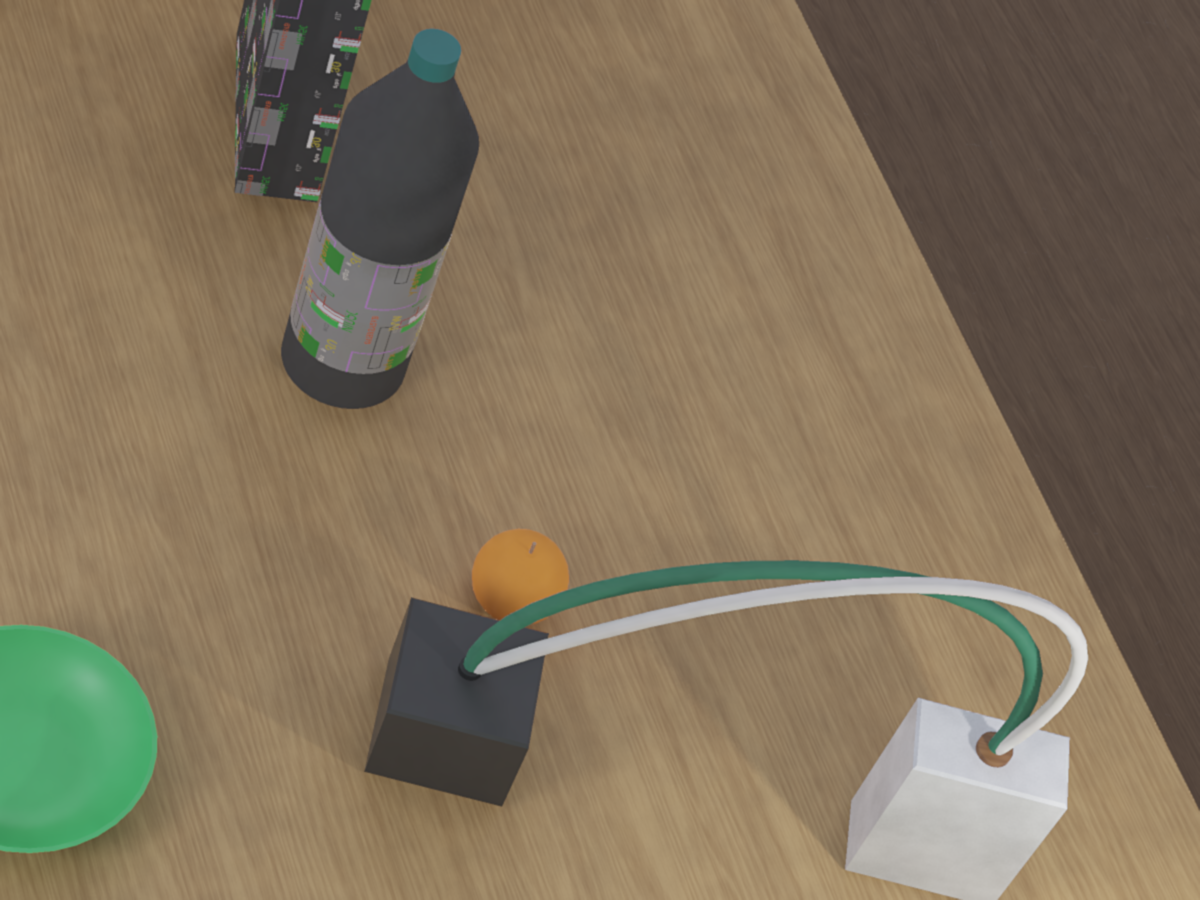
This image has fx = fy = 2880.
Along the viewing direction, how far away is the surface at x=893, y=740 (m)? Number only.
=> 1.82
Can you tell how far the bottle at x=382, y=229 is from the camera (m)? Number only.
=> 1.82
what depth is the surface at x=108, y=294 at
[m] Number only.
=> 1.98
How far would I have to move to get from the surface at x=276, y=121 to the bottle at x=382, y=229 in a straight line (m)? Number only.
=> 0.22
Now find how far the surface at x=63, y=788 is from the surface at x=108, y=294. [m] Number only.
=> 0.39
How far back from the lens is the surface at x=1023, y=757 (m)? Number only.
=> 1.77
Between the surface at x=893, y=740 and the surface at x=1023, y=757, what's the distance (m)? Number only.
=> 0.09
